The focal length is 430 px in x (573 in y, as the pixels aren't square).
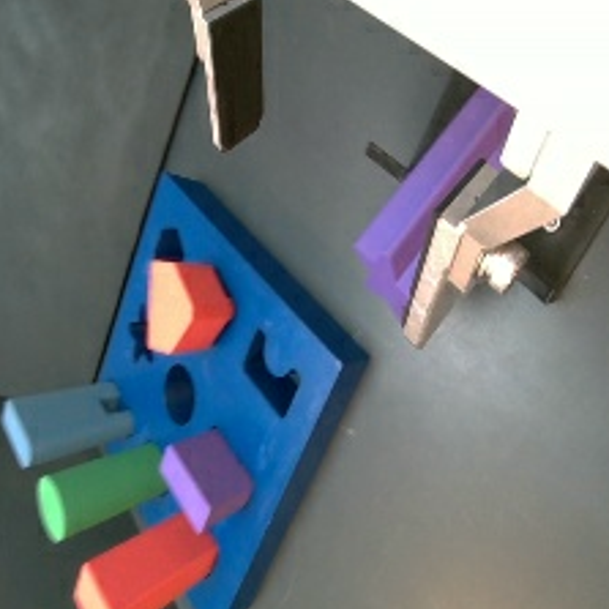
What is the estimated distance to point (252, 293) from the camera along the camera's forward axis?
1.129ft

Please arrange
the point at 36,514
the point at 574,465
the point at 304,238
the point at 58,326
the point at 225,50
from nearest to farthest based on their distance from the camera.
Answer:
the point at 225,50, the point at 574,465, the point at 304,238, the point at 36,514, the point at 58,326

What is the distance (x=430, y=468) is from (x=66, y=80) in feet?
1.433

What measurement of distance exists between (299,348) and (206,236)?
0.118 meters

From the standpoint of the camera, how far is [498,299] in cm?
29.4

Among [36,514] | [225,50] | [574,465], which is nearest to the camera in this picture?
[225,50]

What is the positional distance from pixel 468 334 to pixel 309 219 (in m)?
0.149

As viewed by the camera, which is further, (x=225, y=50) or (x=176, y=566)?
(x=176, y=566)

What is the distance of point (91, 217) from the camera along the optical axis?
47.3 cm

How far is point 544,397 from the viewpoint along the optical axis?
0.917ft

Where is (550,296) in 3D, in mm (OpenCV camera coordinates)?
(121, -3, 212)

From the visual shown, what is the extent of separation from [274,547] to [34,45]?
1.405 ft

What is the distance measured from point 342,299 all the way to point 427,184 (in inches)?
5.80

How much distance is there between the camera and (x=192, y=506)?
31.1 centimetres

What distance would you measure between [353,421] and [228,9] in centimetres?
27.7

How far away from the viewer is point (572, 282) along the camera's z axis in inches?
10.66

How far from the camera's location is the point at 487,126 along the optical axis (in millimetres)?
221

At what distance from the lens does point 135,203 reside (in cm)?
47.7

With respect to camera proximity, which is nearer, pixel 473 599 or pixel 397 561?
pixel 473 599

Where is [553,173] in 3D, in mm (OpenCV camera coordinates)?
(51, -20, 88)

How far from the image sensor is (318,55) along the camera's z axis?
0.368 meters

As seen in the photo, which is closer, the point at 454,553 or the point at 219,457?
the point at 454,553

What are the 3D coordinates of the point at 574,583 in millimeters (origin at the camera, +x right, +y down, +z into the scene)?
(169, 131, 271)
